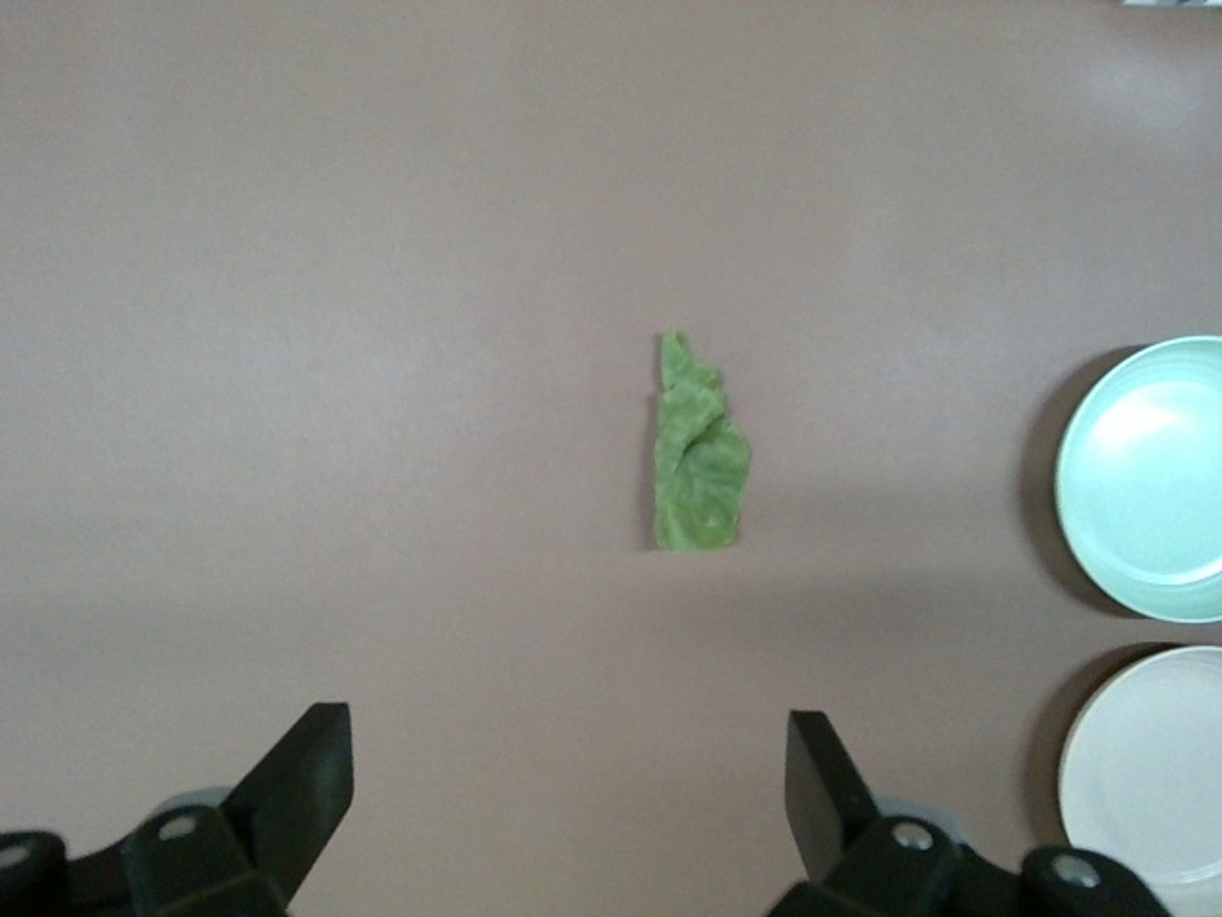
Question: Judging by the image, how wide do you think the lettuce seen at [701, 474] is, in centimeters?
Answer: Just about 6.3 centimeters.

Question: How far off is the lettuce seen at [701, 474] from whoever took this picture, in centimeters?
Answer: Roughly 51.0 centimeters.

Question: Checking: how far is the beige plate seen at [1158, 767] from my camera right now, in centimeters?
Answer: I'd estimate 53.1 centimeters.

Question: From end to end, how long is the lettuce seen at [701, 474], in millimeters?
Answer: I'd guess 126 millimeters.

